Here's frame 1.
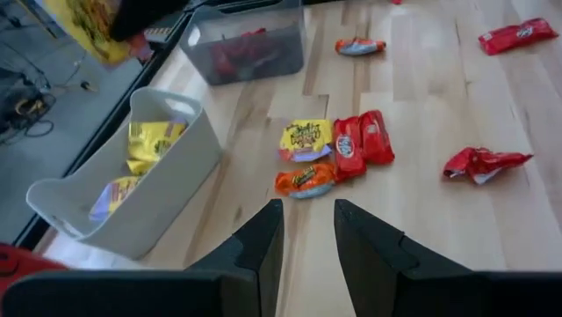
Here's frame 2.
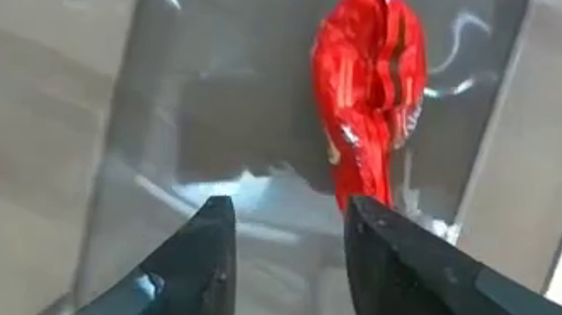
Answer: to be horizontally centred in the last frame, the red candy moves left.
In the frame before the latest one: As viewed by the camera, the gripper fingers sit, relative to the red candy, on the left.
